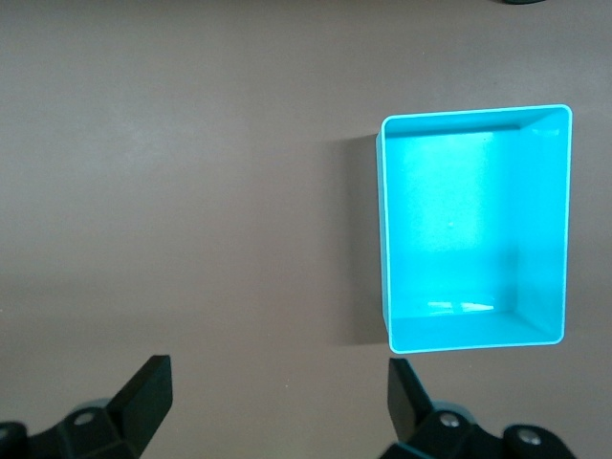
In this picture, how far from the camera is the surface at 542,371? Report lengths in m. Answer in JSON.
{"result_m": 0.620}
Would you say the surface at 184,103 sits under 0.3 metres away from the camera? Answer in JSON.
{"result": false}
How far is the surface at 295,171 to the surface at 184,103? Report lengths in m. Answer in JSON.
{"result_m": 0.200}
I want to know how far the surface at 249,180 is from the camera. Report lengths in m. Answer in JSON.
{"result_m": 0.580}
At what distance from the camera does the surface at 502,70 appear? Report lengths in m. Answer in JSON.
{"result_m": 0.550}
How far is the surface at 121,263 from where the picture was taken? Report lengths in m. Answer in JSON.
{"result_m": 0.602}
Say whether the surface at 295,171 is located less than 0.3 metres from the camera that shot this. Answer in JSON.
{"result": false}
